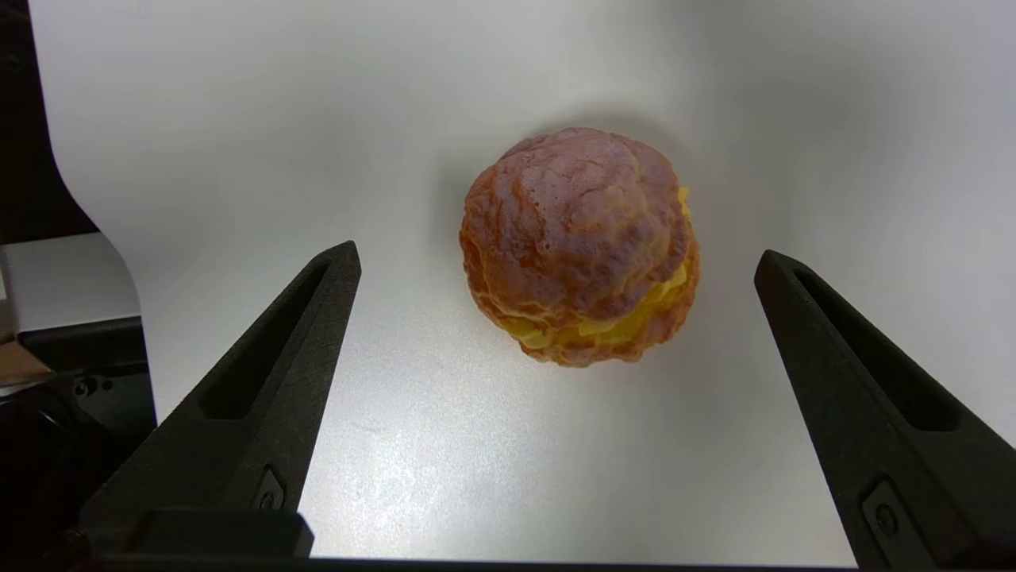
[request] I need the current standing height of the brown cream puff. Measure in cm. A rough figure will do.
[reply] Roughly 6 centimetres.
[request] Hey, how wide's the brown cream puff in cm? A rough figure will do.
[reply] Roughly 7 centimetres.
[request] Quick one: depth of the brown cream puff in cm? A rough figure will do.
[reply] Roughly 13 centimetres.
